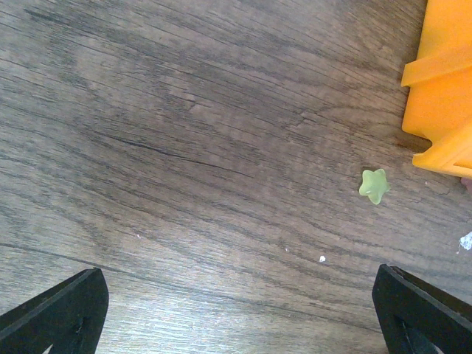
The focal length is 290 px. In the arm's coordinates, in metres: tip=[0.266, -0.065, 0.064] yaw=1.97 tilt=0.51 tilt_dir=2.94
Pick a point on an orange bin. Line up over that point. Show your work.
Orange bin: at (438, 112)
Where the gripper would land: (207, 245)
Error right in the picture ≈ 0.123 m
Error up in the picture ≈ 0.070 m
Picture right, in the arm's axes = (cos(yaw), sin(yaw)) = (cos(1.97), sin(1.97)) = (-0.389, 0.921)
Picture up, in the arm's axes = (-sin(yaw), cos(yaw)) = (-0.921, -0.389)
Move = error right · picture right + error up · picture up = 0.123 · (-0.389, 0.921) + 0.070 · (-0.921, -0.389) = (-0.112, 0.086) m
Target = tip + move = (0.266, -0.065) + (-0.112, 0.086) = (0.154, 0.021) m
Distance to move = √((-0.112)² + 0.086²) = 0.141 m
Lined up already (within 0.02 m)? 0.141 ≥ 0.02, so no
